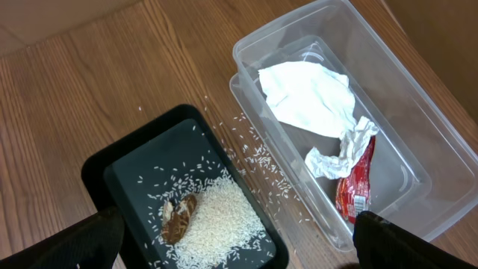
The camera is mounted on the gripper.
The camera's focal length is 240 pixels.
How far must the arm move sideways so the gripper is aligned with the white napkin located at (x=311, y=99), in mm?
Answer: 114 mm to the right, approximately.
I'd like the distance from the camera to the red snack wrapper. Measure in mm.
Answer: I'd estimate 343 mm.
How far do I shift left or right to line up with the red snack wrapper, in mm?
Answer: Probably 161 mm to the right.
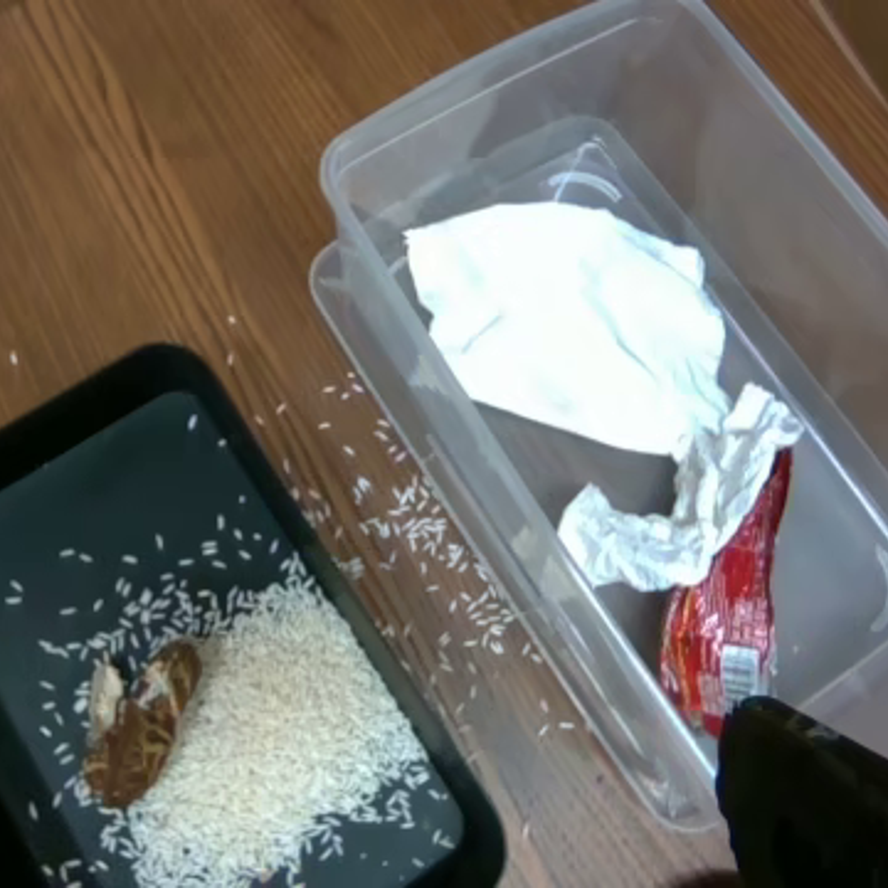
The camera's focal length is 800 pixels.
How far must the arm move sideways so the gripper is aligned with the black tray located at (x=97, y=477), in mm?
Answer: 118 mm to the left, approximately.
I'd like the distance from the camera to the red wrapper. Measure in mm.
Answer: I'd estimate 357 mm.
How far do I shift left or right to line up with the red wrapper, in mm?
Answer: Probably 167 mm to the right.
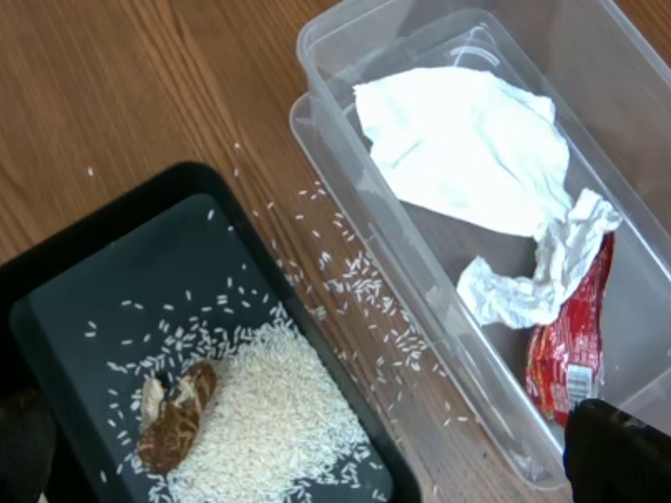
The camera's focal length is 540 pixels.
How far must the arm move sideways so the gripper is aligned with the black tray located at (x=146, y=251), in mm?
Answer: 118 mm to the left, approximately.
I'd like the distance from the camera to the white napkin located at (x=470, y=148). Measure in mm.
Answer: I'd estimate 391 mm.
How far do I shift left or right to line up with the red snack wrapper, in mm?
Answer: Probably 167 mm to the right.
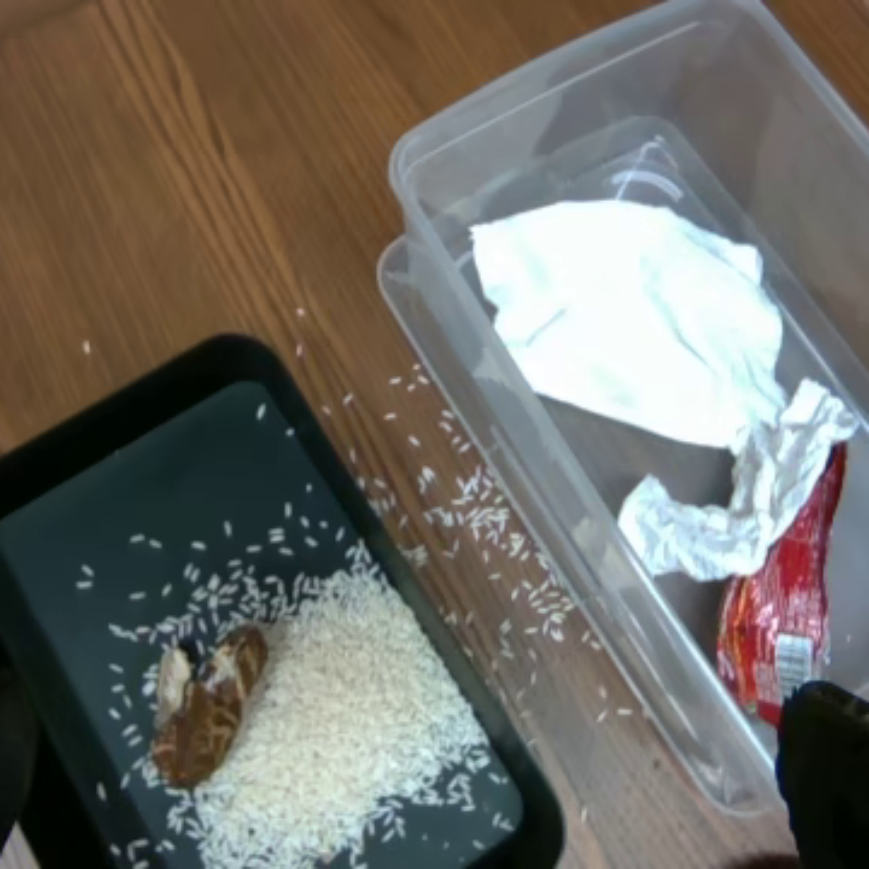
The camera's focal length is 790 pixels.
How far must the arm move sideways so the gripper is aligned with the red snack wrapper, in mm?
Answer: 168 mm to the right, approximately.
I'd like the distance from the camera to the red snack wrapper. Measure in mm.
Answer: I'd estimate 359 mm.
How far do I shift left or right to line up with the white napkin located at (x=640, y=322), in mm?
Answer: Probably 114 mm to the right.
